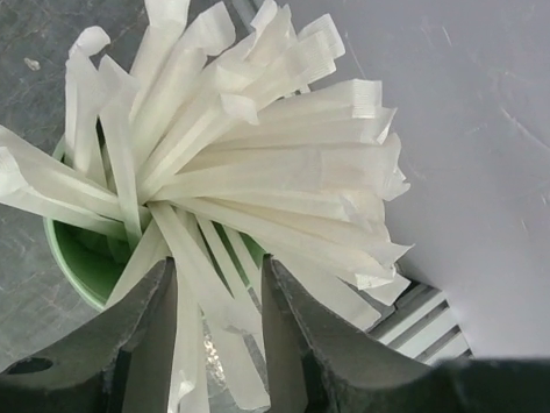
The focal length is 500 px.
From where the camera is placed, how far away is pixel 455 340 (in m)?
0.49

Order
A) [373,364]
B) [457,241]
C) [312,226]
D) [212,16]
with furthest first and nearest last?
1. [457,241]
2. [312,226]
3. [212,16]
4. [373,364]

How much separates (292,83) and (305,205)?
45mm

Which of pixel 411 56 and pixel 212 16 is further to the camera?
pixel 411 56

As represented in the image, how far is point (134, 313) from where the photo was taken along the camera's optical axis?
97 millimetres

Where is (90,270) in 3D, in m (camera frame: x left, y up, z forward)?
(0.084, -0.029, 0.221)

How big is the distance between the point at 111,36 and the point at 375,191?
25.4 cm

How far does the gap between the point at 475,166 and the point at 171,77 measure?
9.20 inches

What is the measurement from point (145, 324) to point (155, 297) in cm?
1.6

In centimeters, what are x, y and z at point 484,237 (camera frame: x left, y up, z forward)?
(-14.8, -2.3, 37.5)

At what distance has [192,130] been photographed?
0.18 metres

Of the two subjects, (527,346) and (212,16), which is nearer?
(212,16)

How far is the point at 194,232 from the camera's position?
0.22 m

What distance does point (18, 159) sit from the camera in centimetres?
14.5

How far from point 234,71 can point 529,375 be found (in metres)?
0.14

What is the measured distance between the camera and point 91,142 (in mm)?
177

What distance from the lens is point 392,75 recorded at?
35.1 centimetres

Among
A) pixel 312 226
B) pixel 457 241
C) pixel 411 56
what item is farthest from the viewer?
pixel 457 241

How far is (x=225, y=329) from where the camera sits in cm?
18.7

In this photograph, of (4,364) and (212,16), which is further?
(4,364)

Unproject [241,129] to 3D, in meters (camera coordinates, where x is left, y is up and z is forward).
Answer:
(0.014, 0.030, 0.200)

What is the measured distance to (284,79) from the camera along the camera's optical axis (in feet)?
0.54
